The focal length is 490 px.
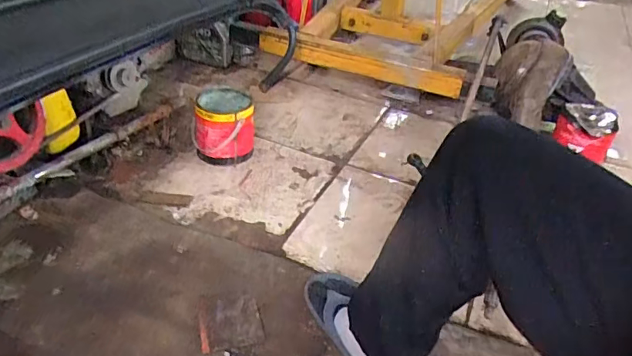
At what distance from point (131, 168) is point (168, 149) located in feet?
0.389

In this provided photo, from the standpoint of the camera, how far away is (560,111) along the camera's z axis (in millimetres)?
1399

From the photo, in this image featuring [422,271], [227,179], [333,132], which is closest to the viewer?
[422,271]

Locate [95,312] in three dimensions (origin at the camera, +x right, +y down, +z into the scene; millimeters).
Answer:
(-393, 239, 875)

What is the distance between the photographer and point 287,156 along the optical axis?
1.364m

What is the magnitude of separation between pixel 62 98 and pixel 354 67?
889 millimetres

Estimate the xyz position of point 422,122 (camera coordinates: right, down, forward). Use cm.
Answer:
(35.3, -18.5, 162.5)

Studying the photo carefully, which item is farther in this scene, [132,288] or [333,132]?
[333,132]

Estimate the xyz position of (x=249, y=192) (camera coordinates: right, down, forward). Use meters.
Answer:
(-0.166, 0.036, 1.227)

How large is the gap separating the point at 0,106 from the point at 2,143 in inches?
2.71

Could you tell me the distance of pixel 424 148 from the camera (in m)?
1.474

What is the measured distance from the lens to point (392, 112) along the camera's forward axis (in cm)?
165.7

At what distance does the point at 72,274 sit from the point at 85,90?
42.9 centimetres

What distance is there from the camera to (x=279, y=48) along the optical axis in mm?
1679

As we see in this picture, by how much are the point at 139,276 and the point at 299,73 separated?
1.039 metres

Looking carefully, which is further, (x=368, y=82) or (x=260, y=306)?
(x=368, y=82)

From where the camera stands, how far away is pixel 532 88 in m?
1.416

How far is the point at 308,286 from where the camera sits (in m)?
0.916

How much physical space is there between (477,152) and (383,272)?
0.651 ft

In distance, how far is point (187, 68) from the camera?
1.724 m

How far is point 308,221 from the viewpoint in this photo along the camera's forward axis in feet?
3.704

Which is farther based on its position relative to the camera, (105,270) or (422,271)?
(105,270)

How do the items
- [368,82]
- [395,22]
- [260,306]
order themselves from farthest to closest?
[395,22] > [368,82] > [260,306]
